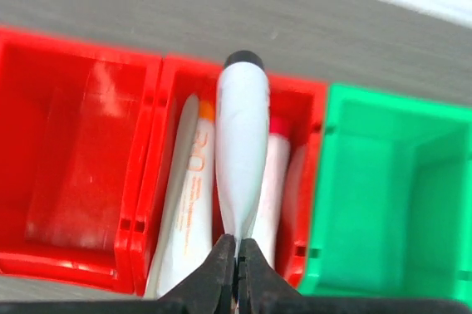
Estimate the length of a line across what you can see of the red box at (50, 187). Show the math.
Actual size ~ 18.0 cm
Edges: (37, 278), (73, 41)
Size in pixels = sqrt((73 - 37)**2 + (278 - 41)**2) = 240 px
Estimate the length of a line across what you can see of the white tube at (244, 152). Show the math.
Actual size ~ 2.4 cm
Edges: (216, 152), (265, 153)
Size in pixels = sqrt((265 - 216)**2 + (153 - 152)**2) = 49 px
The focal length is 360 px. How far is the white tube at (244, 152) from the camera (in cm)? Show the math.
Distance from the camera = focal length * actual size / size in pixels = 360 * 2.4 / 49 = 17.6 cm
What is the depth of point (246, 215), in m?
0.14
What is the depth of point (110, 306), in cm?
3.4
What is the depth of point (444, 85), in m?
0.35
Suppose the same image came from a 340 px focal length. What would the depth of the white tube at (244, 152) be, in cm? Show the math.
Distance from the camera = focal length * actual size / size in pixels = 340 * 2.4 / 49 = 16.7 cm
